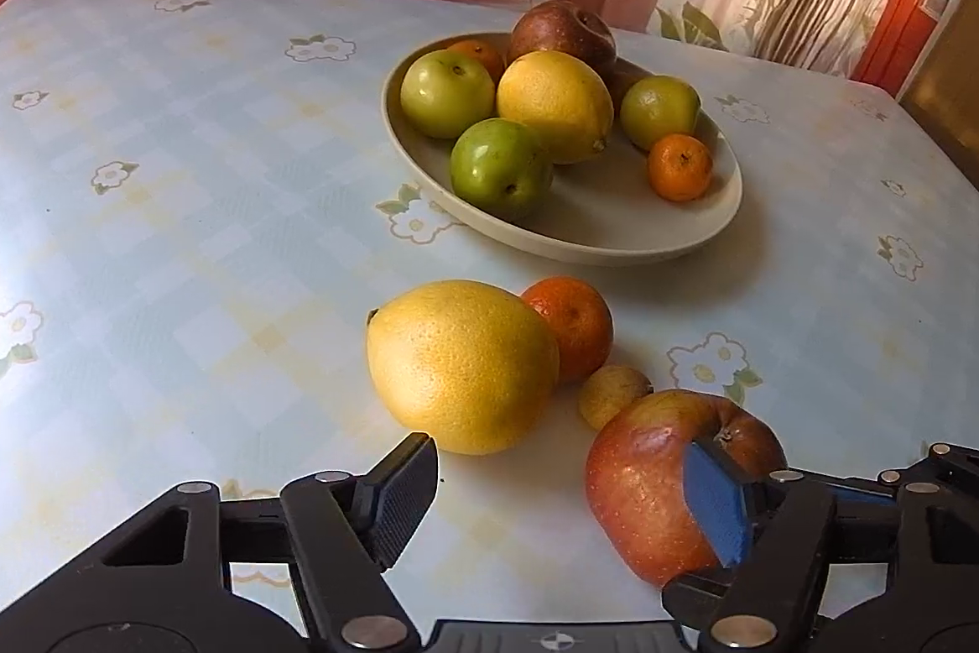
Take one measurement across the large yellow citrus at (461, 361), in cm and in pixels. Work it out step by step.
True size ≈ 6.0 cm
Endpoints: (378, 311), (542, 410)
Apparent size = sqrt((542 - 378)^2 + (410 - 311)^2) = 192 px
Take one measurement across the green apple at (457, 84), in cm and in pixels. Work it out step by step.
True size ≈ 4.6 cm
Endpoints: (407, 117), (485, 67)
Apparent size = sqrt((485 - 407)^2 + (117 - 67)^2) = 93 px
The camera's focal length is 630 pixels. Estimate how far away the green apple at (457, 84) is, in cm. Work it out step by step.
Distance = focal length * true size / apparent size = 630 * 4.6 / 93 = 31.2 cm
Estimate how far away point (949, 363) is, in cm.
32.6
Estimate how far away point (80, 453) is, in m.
0.166
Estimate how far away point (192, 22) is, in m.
0.345
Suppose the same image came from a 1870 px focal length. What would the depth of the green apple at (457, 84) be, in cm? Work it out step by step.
Distance = focal length * true size / apparent size = 1870 * 4.6 / 93 = 92.5 cm
